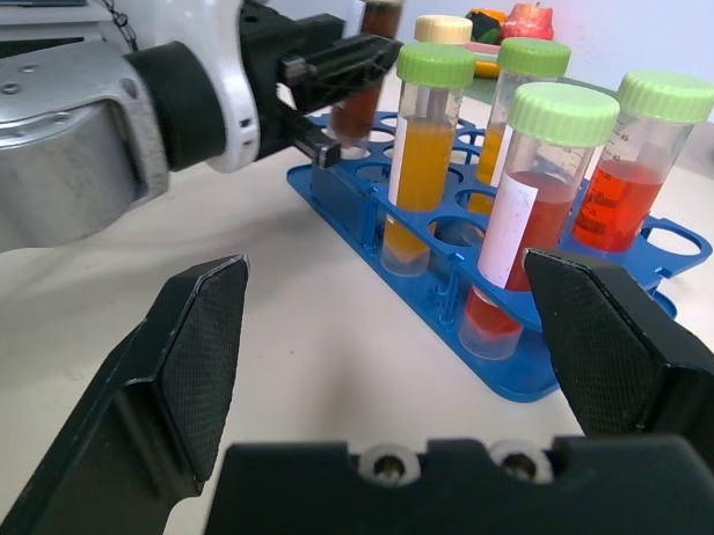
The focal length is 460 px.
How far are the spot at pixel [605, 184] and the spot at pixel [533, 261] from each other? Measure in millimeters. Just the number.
128

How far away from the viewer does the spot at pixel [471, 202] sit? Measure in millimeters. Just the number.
258

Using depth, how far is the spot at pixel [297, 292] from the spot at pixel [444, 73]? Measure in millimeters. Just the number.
127

